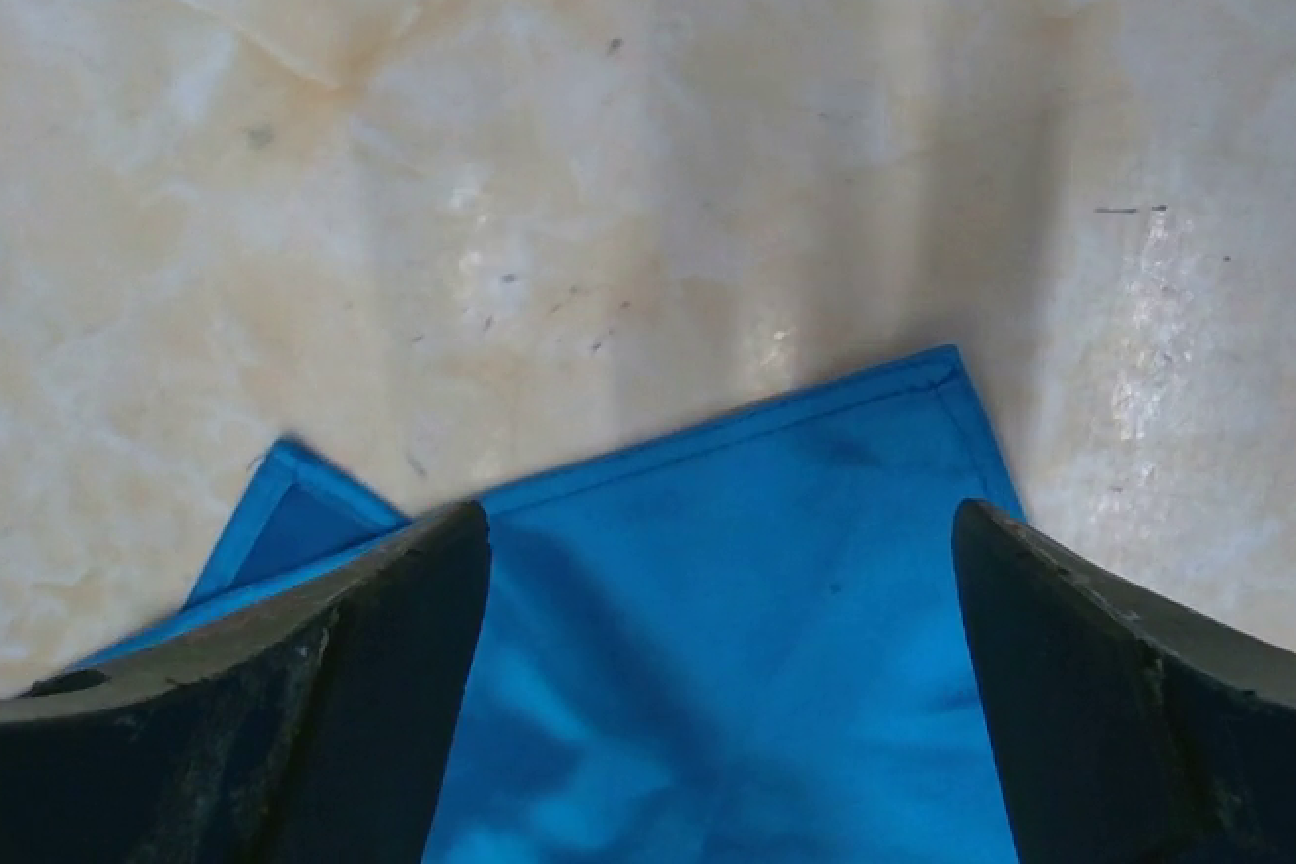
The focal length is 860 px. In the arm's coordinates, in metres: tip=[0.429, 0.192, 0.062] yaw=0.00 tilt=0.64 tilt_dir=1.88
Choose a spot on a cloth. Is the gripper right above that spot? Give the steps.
Cloth: pixel (721, 711)
Where the gripper would land: (766, 441)
Offset right in the picture ≈ -0.011 m
Offset up in the picture ≈ -0.074 m
Picture right, in the arm's axes = (cos(yaw), sin(yaw)) = (cos(0.00), sin(0.00)) = (1.000, 0.000)
Picture up, in the arm's axes = (-sin(yaw), cos(yaw)) = (0.000, 1.000)
Move = offset right × picture right + offset up × picture up = -0.011 × (1.000, 0.000) + (-0.074) × (0.000, 1.000) = (-0.011, -0.074) m
Target = tip + move = (0.429, 0.192) + (-0.011, -0.074) = (0.418, 0.118) m
Distance to move = √((-0.011)² + (-0.074)²) = 0.075 m
Lined up (within 0.02 m)? 0.075 ≥ 0.02, so no
